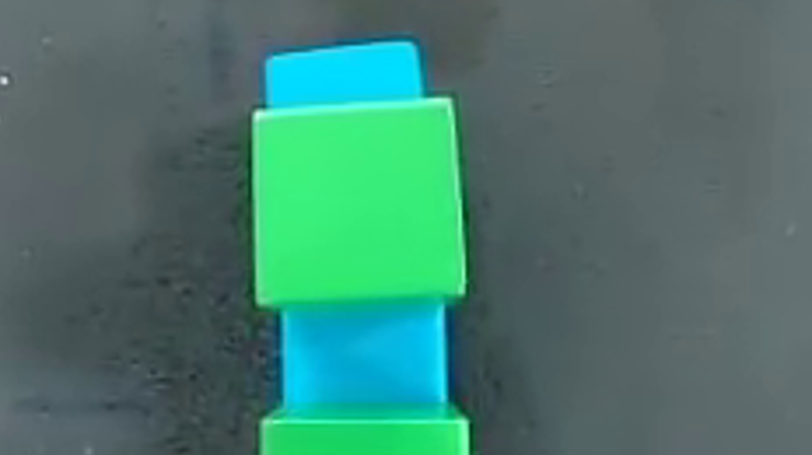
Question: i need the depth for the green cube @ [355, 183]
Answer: 4in.

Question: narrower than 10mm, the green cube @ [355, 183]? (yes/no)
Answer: No.

